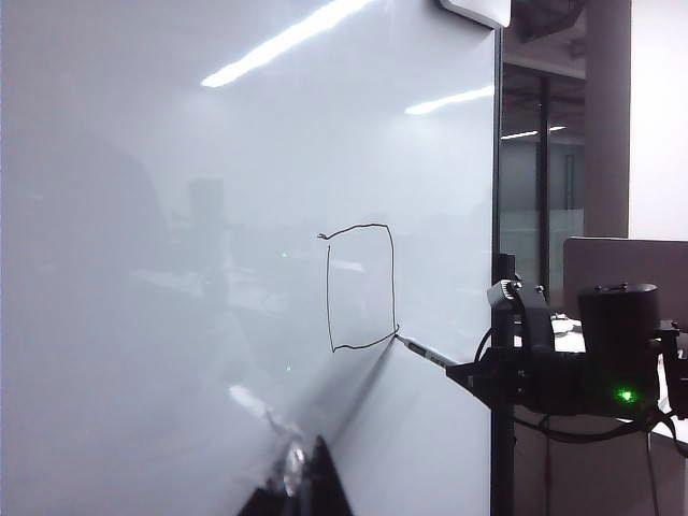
Operator: Can you see whether the point at [448, 309] or the point at [172, 199] is farther from the camera? Answer in a sentence.
Robot: Out of the point at [448, 309] and the point at [172, 199], the one further from the camera is the point at [448, 309].
Operator: Of the two, the point at [527, 135] and the point at [301, 391], which is closest to the camera? Answer in a sentence.
Robot: Weighing the point at [527, 135] against the point at [301, 391] for camera distance, the nearer is the point at [301, 391].
Operator: Order the point at [532, 211] and the point at [280, 58] by distance to the camera: which is closest? Answer in a sentence.
Robot: For the point at [532, 211] versus the point at [280, 58], closer to the camera is the point at [280, 58].
Operator: How much distance separates the camera from the point at [542, 63]? Answer in a sentence.
Robot: Seen from the camera, the point at [542, 63] lies at a depth of 131.9 in.
